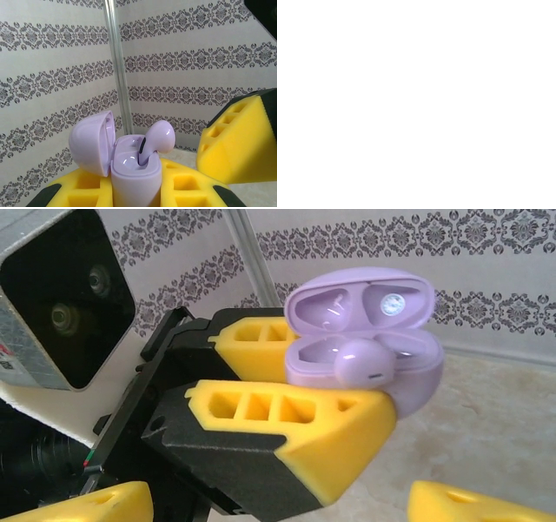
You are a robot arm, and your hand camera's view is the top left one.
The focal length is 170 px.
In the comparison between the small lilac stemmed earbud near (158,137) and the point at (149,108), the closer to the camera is the small lilac stemmed earbud near (158,137).
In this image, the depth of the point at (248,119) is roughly 4.0 inches.
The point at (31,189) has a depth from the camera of 19.6 inches.
